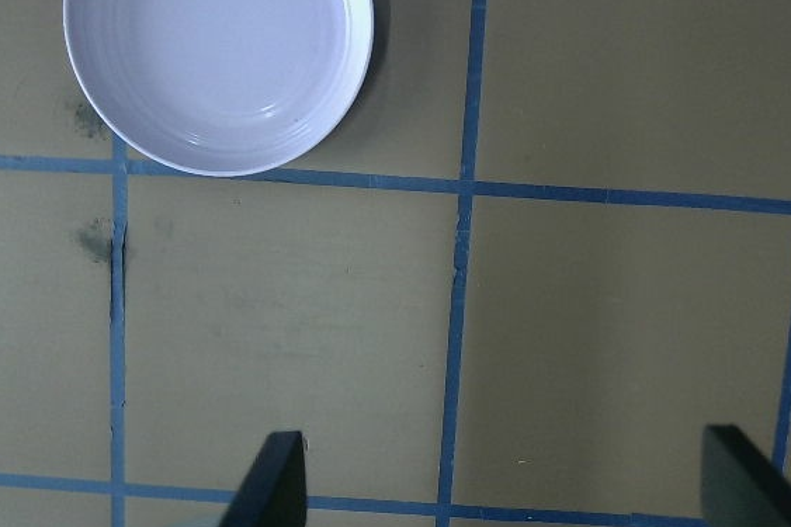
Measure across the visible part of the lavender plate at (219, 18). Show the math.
Actual size ~ 19.9 cm
Edges: (63, 23), (373, 23)
Size in pixels = 373 - 63 = 310 px
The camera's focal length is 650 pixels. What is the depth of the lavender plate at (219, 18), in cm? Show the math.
Distance from the camera = focal length * actual size / size in pixels = 650 * 19.9 / 310 = 41.7 cm
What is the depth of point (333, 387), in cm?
46.8
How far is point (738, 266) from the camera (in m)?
0.455
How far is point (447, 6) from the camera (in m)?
0.436
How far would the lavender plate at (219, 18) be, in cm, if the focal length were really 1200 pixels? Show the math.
Distance from the camera = focal length * actual size / size in pixels = 1200 * 19.9 / 310 = 77.0 cm
